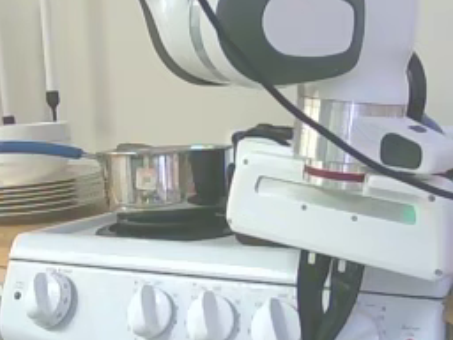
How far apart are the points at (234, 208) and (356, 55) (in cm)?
18.3
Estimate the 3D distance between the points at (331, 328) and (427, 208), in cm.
13.4
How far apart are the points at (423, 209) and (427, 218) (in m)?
0.007
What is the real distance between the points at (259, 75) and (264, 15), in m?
0.041
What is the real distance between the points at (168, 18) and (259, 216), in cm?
18.0
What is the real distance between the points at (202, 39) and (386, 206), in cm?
18.6
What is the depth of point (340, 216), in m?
0.550
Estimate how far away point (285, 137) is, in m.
0.587
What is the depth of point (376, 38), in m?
0.505
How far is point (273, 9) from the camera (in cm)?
45.5
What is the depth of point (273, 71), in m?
0.470
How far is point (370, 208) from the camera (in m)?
0.538
